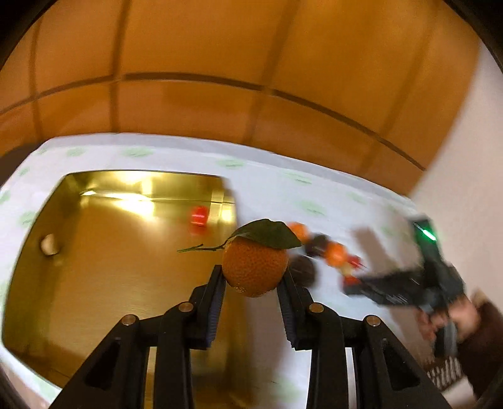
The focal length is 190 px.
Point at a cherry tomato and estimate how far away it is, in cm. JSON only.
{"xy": [200, 213], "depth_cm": 26.0}
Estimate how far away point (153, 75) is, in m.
0.320
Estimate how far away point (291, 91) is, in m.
0.387
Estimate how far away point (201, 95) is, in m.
0.380
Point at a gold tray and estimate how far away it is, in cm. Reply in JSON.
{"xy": [119, 226], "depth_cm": 23.1}
